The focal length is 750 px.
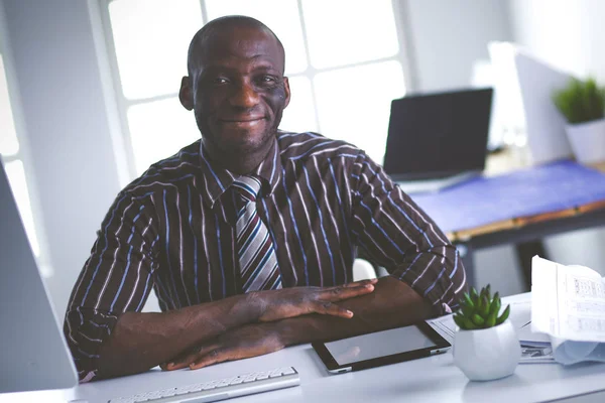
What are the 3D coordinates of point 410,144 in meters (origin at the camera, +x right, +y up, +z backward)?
(0.47, 0.25, -3.22)

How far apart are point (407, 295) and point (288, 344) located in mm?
255

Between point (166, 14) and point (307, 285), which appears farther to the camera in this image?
point (166, 14)

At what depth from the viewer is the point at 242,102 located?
1.61 m

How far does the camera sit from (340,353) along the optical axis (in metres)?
1.24

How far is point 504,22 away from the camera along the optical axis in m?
3.88

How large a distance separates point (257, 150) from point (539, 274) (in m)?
0.70

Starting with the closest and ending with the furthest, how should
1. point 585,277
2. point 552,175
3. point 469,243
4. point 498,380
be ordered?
point 498,380 → point 585,277 → point 469,243 → point 552,175

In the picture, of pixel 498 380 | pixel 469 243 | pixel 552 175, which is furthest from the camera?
pixel 552 175

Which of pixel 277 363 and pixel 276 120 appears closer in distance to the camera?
pixel 277 363

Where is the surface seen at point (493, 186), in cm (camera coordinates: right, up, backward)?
(73, 6, -286)

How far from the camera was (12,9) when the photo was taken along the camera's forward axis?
3.79 metres

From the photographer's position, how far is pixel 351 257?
1758mm

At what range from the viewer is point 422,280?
4.81ft

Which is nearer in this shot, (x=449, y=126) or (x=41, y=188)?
(x=449, y=126)

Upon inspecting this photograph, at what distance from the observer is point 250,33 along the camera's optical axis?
5.35ft

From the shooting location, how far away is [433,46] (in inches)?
152

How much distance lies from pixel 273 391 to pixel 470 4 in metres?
3.14

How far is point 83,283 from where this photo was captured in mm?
1495

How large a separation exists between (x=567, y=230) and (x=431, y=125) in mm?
937

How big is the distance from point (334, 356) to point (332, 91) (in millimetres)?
3006

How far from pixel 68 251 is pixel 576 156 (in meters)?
2.55

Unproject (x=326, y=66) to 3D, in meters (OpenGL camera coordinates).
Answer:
(0.13, 0.74, -4.08)
